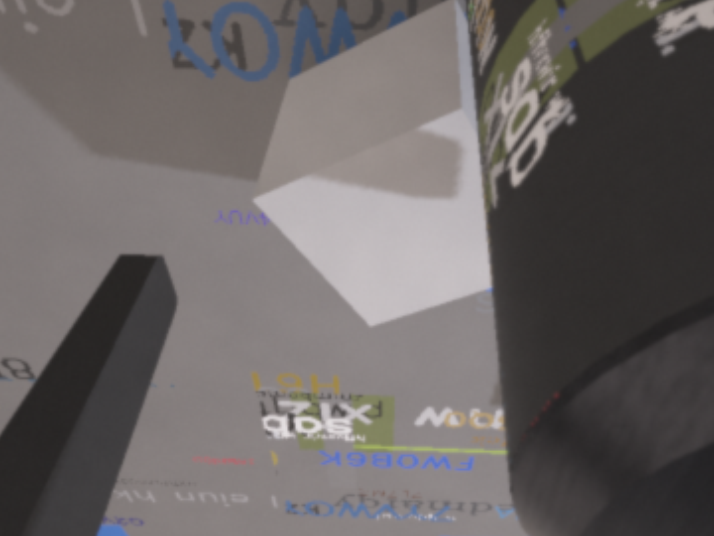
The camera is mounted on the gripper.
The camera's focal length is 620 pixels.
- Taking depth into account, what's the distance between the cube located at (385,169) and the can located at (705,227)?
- Around 3.8 inches.
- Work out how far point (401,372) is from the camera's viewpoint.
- The depth is 10.6 inches.
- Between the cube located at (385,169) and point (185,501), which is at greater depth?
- Point (185,501) is the farther one.
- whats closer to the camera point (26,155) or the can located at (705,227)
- The can located at (705,227) is closest.
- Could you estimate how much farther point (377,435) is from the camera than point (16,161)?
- About 4.4 inches.
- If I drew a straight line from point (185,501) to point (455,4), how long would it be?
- That's roughly 13.2 inches.
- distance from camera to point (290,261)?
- It's roughly 8.8 inches from the lens.
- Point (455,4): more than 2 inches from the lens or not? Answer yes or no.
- Yes
